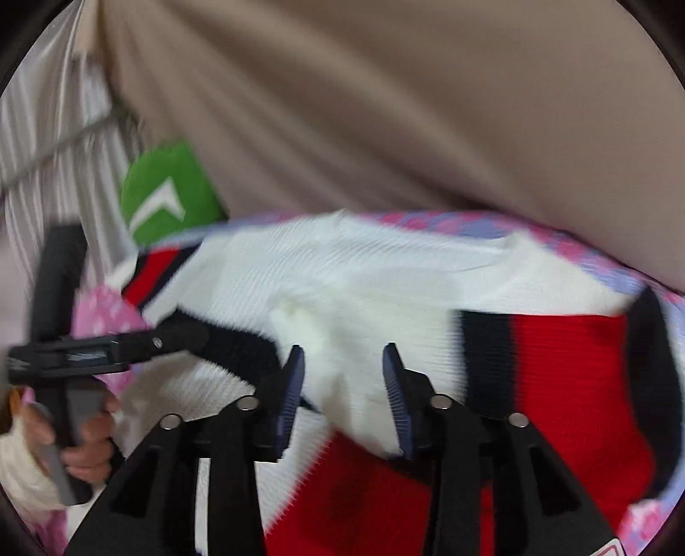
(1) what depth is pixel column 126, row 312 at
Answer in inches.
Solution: 12.7 in.
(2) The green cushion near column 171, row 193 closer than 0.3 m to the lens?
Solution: Nope.
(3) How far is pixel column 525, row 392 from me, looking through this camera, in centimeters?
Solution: 12.6 cm.
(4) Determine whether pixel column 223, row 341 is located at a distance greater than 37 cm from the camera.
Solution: Nope.
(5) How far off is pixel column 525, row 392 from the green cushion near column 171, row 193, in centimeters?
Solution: 70.4 cm.
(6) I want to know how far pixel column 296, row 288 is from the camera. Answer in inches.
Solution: 9.5 in.
